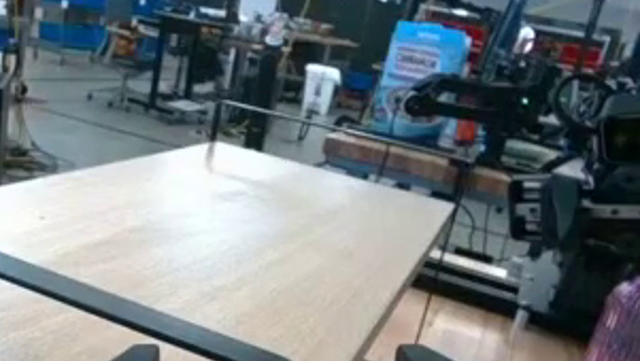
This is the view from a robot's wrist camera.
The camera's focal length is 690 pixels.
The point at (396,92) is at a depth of 206.7cm.
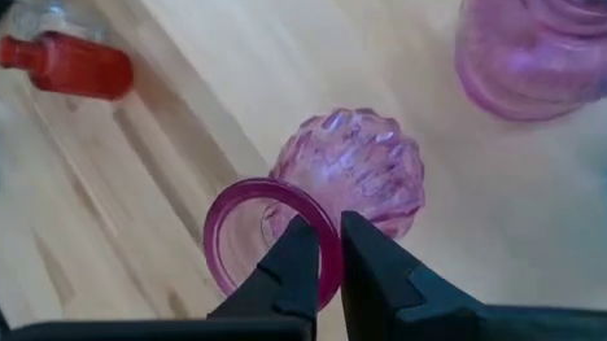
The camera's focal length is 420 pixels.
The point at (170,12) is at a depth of 27.3cm.
